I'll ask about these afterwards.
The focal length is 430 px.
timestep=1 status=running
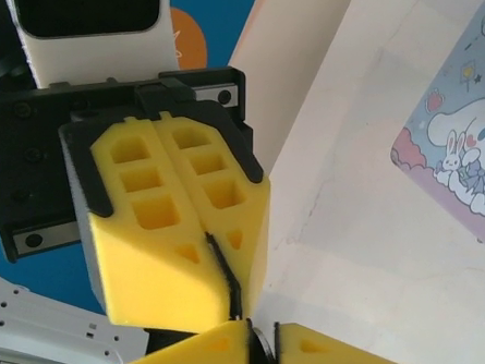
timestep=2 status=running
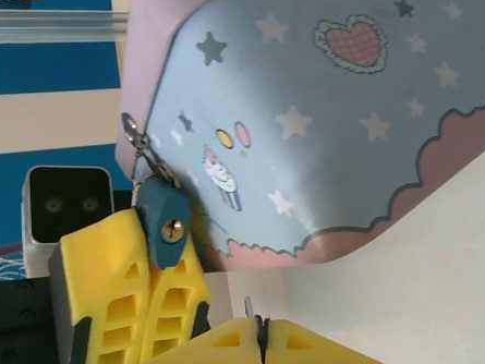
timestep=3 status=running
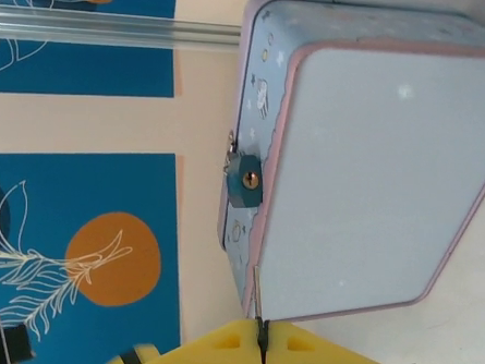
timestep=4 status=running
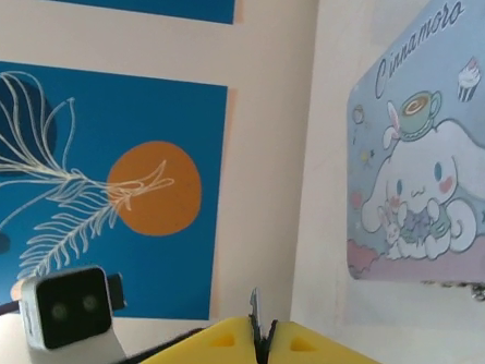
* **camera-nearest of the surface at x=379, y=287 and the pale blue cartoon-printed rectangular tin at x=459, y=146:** The pale blue cartoon-printed rectangular tin at x=459, y=146.
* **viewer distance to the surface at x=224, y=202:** 29.6 in.
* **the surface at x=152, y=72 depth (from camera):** 28.9 in.
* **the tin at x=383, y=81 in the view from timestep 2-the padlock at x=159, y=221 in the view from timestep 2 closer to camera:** The tin.
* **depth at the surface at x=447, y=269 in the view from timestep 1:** 12.4 in.
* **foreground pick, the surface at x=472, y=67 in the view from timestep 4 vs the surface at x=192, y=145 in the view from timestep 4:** The surface at x=472, y=67 in the view from timestep 4.
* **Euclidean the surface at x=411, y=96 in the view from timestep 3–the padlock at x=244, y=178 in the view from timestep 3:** 3.2 in.
